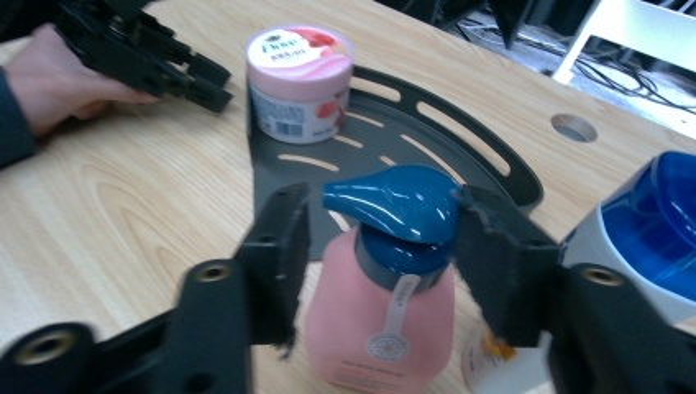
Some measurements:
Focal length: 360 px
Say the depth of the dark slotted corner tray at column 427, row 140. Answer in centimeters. The camera is 35.8 centimeters from the dark slotted corner tray at column 427, row 140.
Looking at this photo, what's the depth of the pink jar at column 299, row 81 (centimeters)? 28.4 centimeters from the camera.
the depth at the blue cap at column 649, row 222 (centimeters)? I'd say 10.1 centimeters.
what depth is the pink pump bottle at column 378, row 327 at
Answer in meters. Around 0.139 meters.
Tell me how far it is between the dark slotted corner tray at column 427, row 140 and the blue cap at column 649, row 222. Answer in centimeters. I get 26.5 centimeters.
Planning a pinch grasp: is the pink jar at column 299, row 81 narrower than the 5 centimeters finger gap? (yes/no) no
